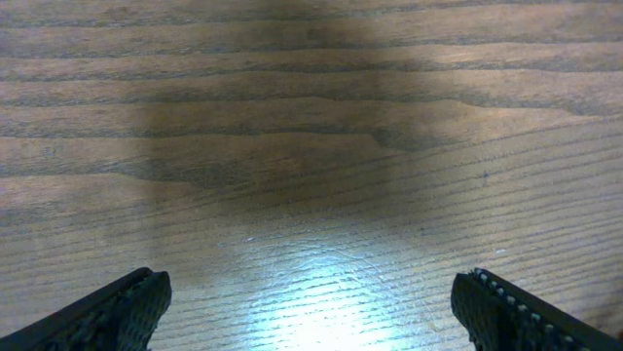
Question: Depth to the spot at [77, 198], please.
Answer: 13.1 cm

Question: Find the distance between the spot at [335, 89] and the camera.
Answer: 13.8 cm

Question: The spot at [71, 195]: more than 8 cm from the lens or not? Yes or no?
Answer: yes

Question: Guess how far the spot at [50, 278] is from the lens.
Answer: 13.0 cm

